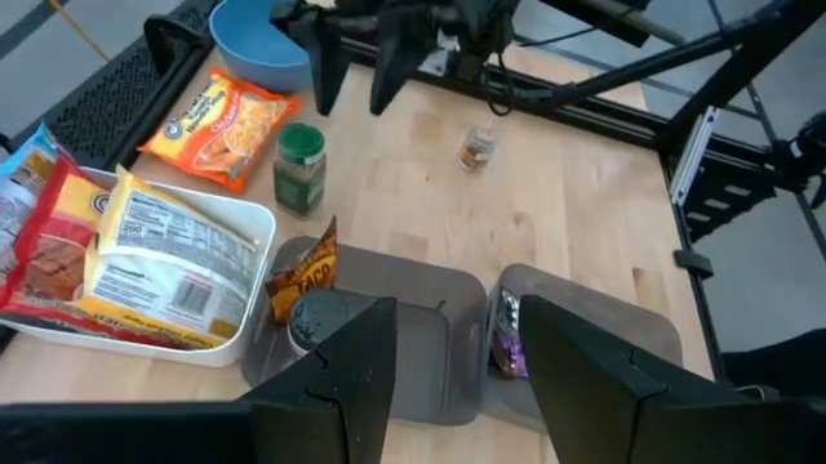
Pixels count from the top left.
- How wide is the green-lidded jar at (300, 168), so I know how far to open the claw? (in mm) No need to be exact.
- 52 millimeters or so.
- What's the range from the camera to the orange snack packet at (212, 119)? (in mm) No need to be exact.
- The depth is 478 millimeters.
- Guess how far the blue bowl at (252, 38) is from the lens. (in mm) No need to be exact.
- That's 562 millimeters.
